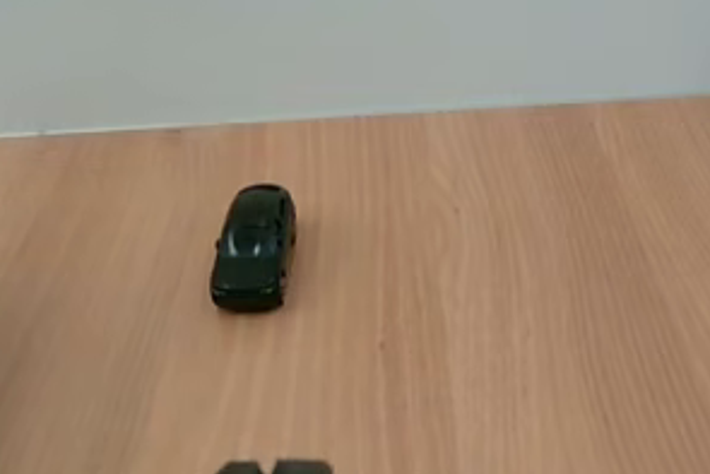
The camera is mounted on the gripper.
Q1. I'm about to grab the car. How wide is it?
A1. The width across the car works out to 29 mm.

